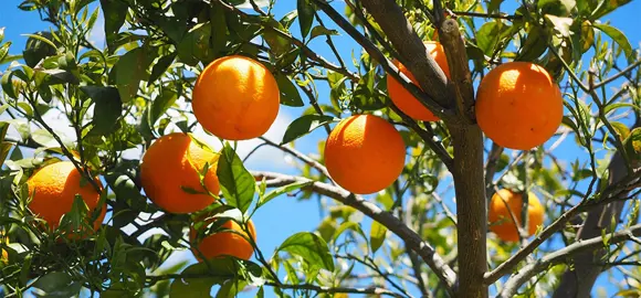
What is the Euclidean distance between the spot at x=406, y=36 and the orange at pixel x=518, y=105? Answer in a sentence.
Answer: A straight line from the spot at x=406, y=36 to the orange at pixel x=518, y=105 would be 4.4 in long.
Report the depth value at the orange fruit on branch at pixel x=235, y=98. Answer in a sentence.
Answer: The z-distance from the camera to the orange fruit on branch at pixel x=235, y=98 is 38.2 in.
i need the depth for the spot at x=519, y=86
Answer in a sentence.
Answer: In camera coordinates, the spot at x=519, y=86 has a depth of 37.3 in.
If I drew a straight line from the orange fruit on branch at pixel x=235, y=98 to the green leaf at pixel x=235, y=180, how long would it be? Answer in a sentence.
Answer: The orange fruit on branch at pixel x=235, y=98 and the green leaf at pixel x=235, y=180 are 4.2 in apart.
